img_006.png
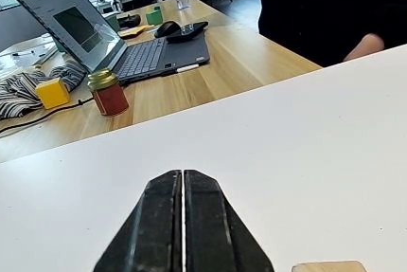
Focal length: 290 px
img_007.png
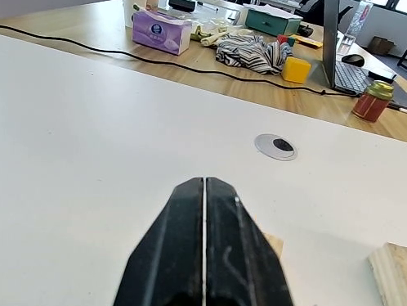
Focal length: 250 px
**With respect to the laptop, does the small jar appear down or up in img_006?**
down

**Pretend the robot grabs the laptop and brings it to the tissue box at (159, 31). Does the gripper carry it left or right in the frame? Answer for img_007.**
left

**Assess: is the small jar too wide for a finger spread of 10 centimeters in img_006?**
No

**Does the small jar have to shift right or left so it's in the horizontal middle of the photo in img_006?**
right

